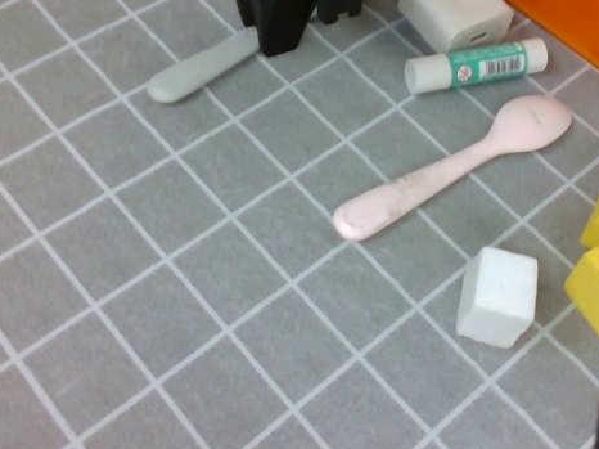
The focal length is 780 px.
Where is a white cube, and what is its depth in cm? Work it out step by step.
Position in the image: (498, 304)
Edges: (489, 344), (509, 252)
Apparent span = √((509 − 489)² + (344 − 252)²) = 94 px
Real span ≈ 4.6 cm
Distance from the camera = focal length × real span ÷ apparent span = 780 × 4.6 ÷ 94 = 38.2 cm
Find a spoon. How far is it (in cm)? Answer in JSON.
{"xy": [532, 121], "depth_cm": 44.2}
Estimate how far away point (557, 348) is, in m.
0.38
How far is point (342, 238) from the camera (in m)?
0.40
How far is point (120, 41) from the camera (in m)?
0.46
